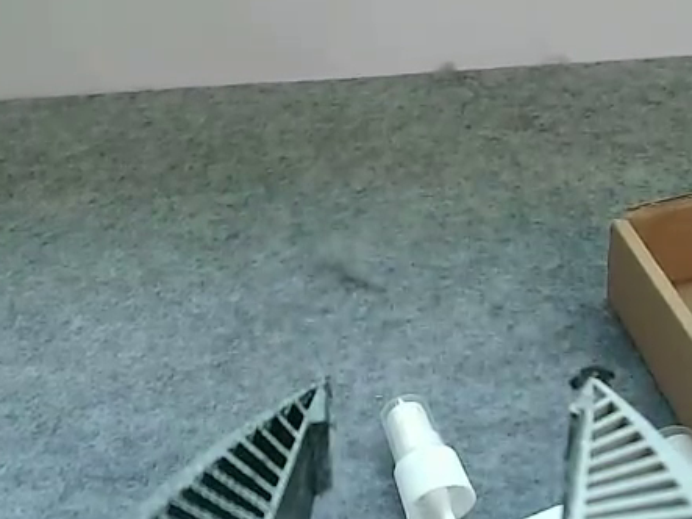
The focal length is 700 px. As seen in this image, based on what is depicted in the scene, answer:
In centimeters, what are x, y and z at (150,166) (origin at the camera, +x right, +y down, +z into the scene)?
(-11.3, -5.4, 41.4)

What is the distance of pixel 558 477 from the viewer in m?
0.230

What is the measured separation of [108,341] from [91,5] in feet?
0.831

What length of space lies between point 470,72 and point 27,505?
1.116 ft

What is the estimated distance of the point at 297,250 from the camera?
0.338 metres

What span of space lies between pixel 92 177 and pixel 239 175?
0.296 feet

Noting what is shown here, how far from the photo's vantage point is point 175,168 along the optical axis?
409 millimetres

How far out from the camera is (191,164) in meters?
0.409

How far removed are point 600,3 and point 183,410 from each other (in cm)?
32.4

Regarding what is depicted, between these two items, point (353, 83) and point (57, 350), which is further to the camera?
point (353, 83)

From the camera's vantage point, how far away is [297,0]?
0.437m

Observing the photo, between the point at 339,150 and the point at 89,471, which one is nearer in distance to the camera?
the point at 89,471

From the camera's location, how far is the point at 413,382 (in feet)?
0.881

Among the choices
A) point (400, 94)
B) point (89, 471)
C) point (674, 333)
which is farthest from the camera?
point (400, 94)

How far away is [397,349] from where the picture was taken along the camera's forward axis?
28.2 centimetres

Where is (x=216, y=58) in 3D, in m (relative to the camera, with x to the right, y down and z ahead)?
(-0.084, -0.130, 0.468)

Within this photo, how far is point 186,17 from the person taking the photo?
1.491 feet

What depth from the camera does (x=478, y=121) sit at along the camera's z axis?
0.402m

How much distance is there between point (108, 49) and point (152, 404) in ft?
0.947

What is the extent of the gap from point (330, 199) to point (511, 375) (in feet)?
0.474

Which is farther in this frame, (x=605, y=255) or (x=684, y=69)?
(x=684, y=69)

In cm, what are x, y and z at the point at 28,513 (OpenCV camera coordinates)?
(-11.3, 9.1, 24.9)

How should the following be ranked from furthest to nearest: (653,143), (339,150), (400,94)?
(400,94)
(339,150)
(653,143)
